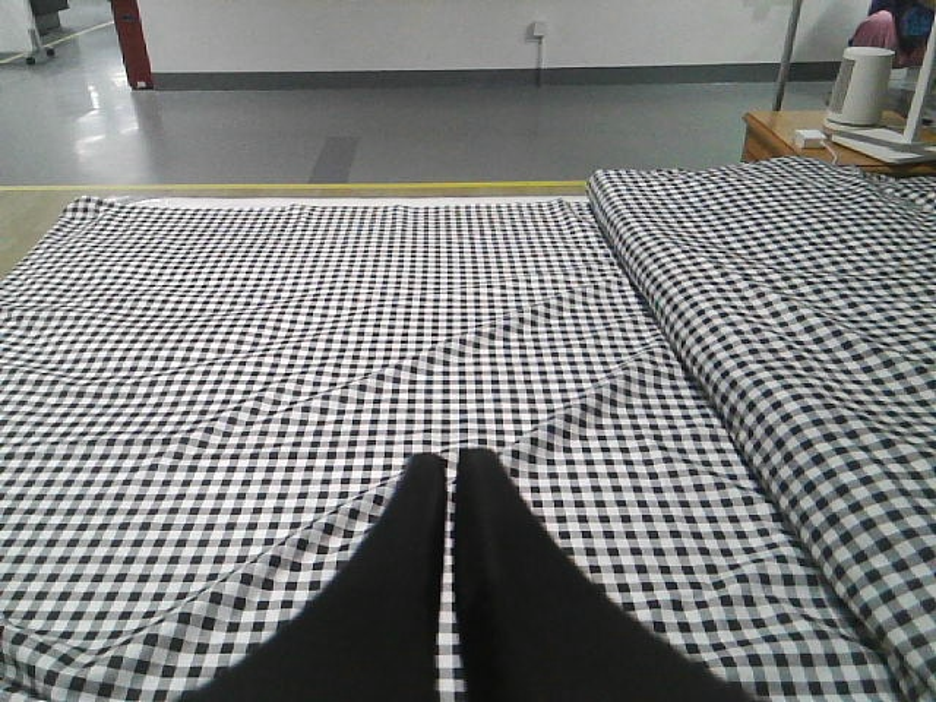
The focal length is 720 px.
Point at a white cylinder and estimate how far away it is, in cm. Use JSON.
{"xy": [856, 106], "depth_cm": 183.0}
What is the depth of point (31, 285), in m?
1.18
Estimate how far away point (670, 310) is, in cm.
97.3
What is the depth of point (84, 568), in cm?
66.4
